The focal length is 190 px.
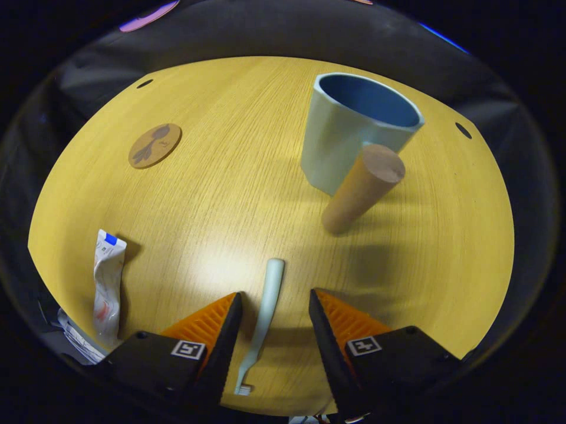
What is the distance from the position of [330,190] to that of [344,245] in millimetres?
54

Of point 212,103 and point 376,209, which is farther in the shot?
point 212,103

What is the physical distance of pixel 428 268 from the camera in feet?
0.465

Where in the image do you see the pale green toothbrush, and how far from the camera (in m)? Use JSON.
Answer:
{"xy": [263, 318], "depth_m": 0.121}

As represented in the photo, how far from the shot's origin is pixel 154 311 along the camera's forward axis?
0.120 m

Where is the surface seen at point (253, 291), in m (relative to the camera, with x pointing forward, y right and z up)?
(0.134, -0.023, -0.071)

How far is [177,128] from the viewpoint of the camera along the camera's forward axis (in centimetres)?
19.5

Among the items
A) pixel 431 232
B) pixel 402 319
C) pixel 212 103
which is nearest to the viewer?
pixel 402 319

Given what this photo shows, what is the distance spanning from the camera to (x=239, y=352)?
0.112m

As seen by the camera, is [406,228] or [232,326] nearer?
[232,326]

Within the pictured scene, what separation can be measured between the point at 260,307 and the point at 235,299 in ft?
0.071

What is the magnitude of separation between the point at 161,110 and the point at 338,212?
0.320 metres

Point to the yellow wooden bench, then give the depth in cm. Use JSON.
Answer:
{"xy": [226, 194], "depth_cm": 16.4}

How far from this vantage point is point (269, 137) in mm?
191

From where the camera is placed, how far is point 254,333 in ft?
0.385

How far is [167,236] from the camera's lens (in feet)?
0.485

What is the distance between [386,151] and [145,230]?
20.2 centimetres

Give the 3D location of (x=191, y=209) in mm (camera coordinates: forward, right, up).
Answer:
(158, -83, 3)

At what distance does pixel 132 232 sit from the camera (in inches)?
5.79
